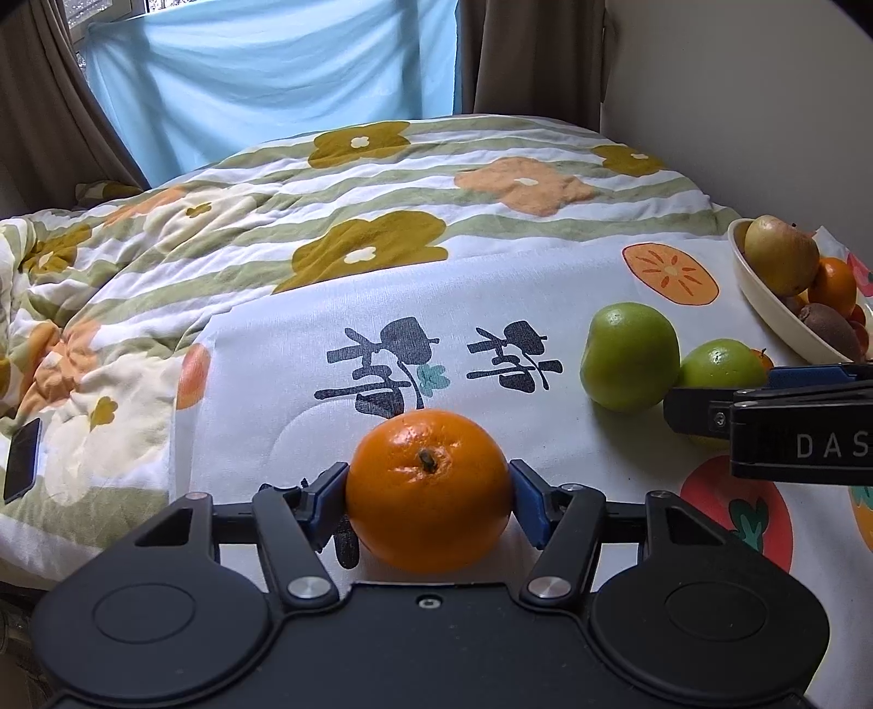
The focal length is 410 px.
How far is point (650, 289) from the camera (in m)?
0.259
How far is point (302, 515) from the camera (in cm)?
10.1
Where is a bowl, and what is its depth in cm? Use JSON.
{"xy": [768, 306], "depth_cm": 21.3}
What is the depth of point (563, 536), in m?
0.078
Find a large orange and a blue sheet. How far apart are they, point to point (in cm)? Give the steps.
Large orange: at (429, 486), depth: about 11.8 cm
Blue sheet: at (198, 82), depth: about 92.3 cm
Offset across the image: about 128.6 cm
Depth offset = 92.3 - 11.8 = 80.5 cm
Distance = sqrt(offset across the image^2 + depth offset^2) = sqrt(128.6^2 + 80.5^2) = 151.7 cm
